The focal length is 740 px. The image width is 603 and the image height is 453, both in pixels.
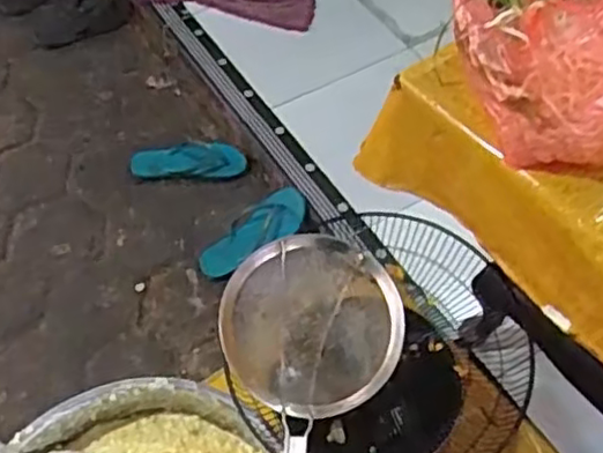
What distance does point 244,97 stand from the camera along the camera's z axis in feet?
5.788

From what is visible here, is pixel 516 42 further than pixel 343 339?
No

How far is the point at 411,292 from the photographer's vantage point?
1401 mm

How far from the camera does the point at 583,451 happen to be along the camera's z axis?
48.45 inches

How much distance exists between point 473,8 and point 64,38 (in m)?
1.439

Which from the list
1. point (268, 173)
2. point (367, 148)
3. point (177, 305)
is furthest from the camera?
point (268, 173)

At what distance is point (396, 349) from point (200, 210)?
2.829ft

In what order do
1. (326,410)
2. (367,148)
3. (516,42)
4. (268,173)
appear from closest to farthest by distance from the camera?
(516,42), (326,410), (367,148), (268,173)

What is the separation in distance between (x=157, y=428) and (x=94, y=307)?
0.621 metres

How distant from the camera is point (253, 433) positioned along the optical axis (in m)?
0.883

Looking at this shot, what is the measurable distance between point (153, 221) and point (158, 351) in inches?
12.58

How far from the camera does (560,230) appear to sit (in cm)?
76.8

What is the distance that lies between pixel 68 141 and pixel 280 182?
0.510m

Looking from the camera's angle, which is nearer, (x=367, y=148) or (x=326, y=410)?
(x=326, y=410)

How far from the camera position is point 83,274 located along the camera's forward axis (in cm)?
152.9

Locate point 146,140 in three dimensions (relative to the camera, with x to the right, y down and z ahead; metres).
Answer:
(-0.378, -0.208, 1.806)

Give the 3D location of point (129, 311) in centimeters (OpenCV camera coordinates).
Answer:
(-34.8, 17.2, 149.5)

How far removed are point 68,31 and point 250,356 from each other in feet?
4.525

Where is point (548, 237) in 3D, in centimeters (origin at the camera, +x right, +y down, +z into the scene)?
(26.3, 1.2, 80.2)

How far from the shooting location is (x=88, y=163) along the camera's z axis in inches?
67.06

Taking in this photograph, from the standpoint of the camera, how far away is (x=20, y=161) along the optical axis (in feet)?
5.573

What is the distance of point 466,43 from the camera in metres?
0.792
